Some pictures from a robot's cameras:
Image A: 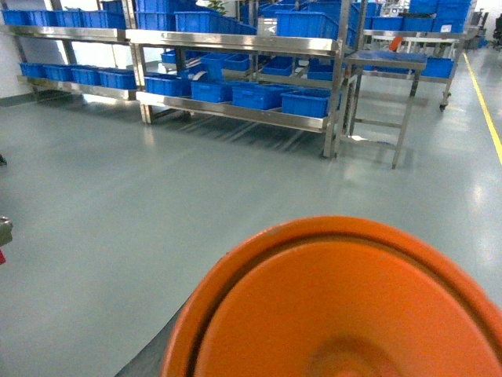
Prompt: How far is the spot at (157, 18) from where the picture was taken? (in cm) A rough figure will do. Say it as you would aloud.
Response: Two hundred sixty-two centimetres.

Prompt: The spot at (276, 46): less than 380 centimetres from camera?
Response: Yes.

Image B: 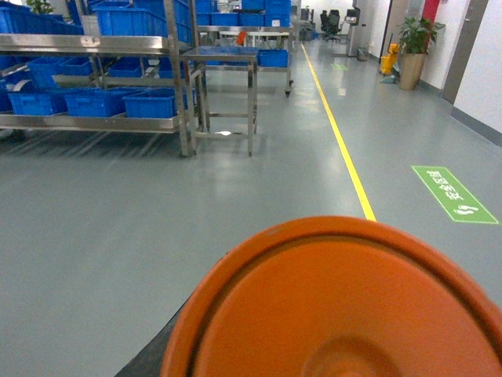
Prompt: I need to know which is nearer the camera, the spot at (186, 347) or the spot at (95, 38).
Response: The spot at (186, 347).

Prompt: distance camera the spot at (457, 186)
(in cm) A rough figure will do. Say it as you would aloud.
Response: Two hundred twenty-four centimetres.

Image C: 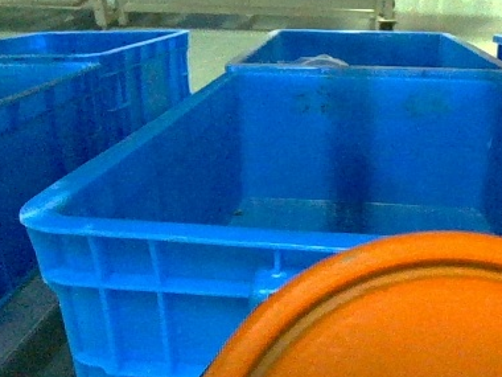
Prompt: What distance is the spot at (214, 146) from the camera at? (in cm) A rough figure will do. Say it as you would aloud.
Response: Fifty-three centimetres.

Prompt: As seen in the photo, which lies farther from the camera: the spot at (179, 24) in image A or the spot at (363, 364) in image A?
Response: The spot at (179, 24) in image A.

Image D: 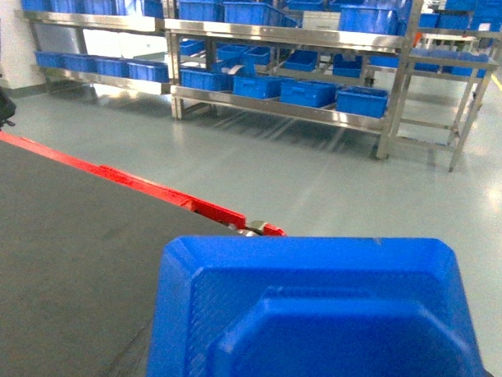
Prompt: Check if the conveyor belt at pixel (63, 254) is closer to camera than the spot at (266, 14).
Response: Yes.

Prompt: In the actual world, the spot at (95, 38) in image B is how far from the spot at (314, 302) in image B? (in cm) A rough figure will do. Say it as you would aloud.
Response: Two hundred forty-five centimetres.

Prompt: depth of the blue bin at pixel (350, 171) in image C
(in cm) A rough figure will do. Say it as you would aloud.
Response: Sixty-three centimetres.

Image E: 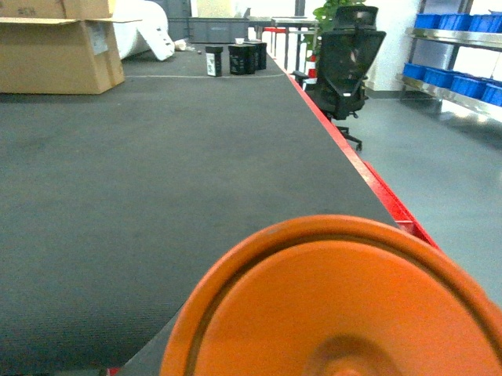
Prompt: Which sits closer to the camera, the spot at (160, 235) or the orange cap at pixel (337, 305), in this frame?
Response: The orange cap at pixel (337, 305).

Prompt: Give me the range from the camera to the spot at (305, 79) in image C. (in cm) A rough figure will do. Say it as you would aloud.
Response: Sixty centimetres.

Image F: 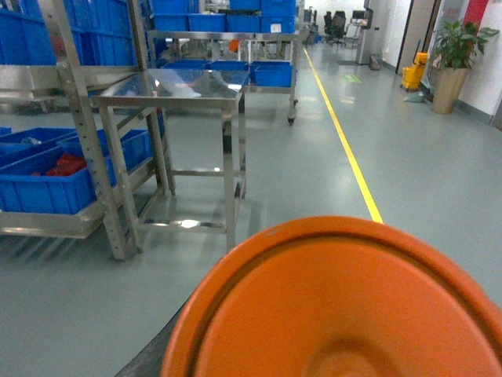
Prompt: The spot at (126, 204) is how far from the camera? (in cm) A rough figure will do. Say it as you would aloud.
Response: One hundred forty-three centimetres.

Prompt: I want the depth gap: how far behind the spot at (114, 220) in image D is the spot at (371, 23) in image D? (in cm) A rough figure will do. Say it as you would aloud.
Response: One hundred seventy-four centimetres.

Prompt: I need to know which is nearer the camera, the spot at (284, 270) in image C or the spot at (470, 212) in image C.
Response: The spot at (284, 270) in image C.

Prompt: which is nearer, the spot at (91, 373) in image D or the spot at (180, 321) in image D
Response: The spot at (180, 321) in image D.

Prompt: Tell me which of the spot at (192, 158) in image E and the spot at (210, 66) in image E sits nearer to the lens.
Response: The spot at (192, 158) in image E.

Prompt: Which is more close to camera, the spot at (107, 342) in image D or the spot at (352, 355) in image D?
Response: The spot at (352, 355) in image D.

